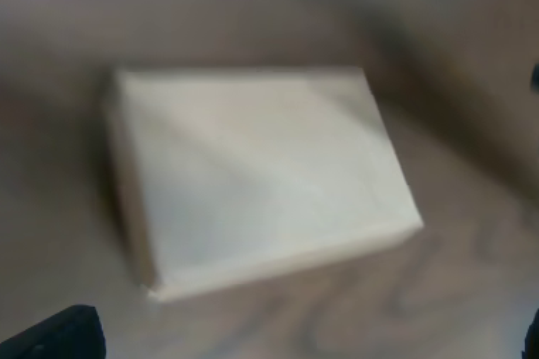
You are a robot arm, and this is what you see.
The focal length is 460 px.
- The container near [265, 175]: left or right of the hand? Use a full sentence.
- Horizontally, the container near [265, 175] is offset from the gripper to the left.
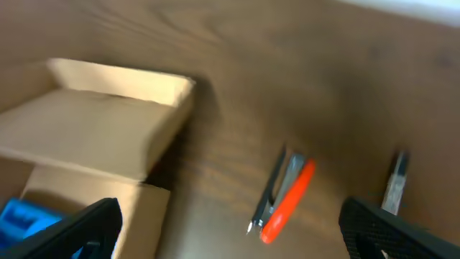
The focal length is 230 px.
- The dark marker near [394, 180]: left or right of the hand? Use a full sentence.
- Horizontally, the dark marker near [394, 180] is offset from the gripper to the right.
